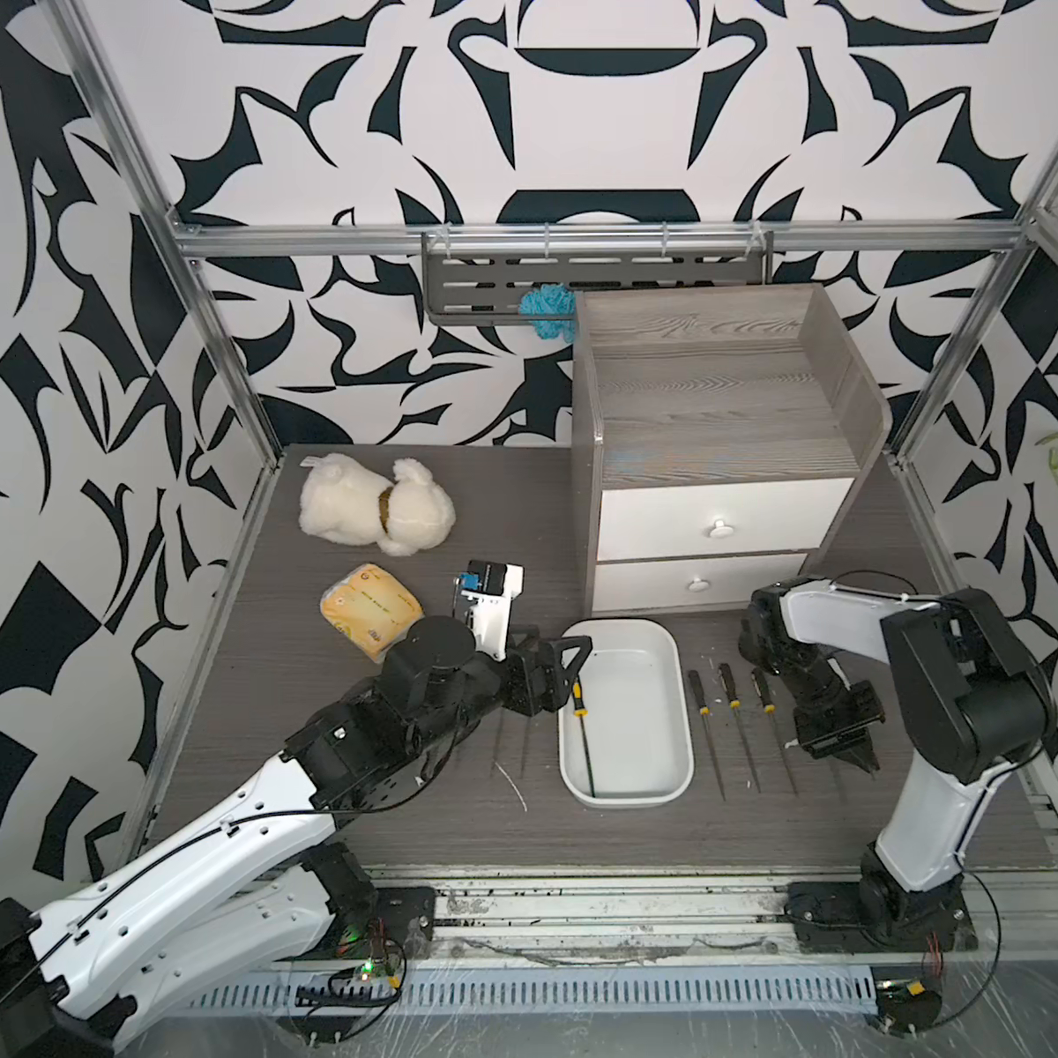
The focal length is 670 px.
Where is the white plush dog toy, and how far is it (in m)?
(343, 502), 0.999 m
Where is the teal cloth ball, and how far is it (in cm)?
(552, 309), 92.1 cm
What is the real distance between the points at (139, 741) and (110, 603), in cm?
19.9
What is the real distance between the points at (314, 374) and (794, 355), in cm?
77.0
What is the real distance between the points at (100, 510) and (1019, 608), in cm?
124.9
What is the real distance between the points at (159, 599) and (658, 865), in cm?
75.6
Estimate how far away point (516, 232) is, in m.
0.95
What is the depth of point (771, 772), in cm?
86.9
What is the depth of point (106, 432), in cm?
82.5
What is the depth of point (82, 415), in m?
0.78
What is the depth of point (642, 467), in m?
0.77
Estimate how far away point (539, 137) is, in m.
0.86
